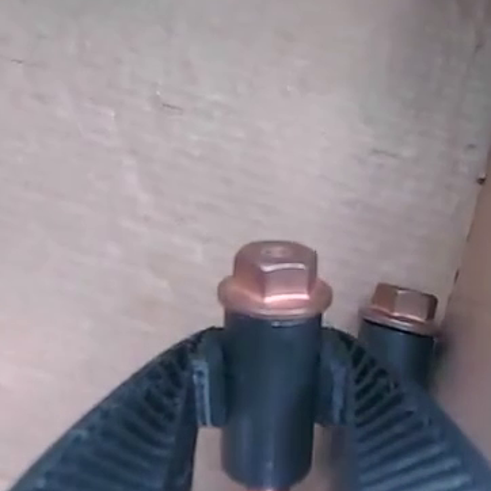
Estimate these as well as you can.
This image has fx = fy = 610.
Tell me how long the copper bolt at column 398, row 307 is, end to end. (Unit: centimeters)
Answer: 1.6 cm
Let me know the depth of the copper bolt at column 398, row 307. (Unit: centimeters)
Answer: 14.7 cm
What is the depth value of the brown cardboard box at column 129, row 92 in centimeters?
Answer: 16.6 cm
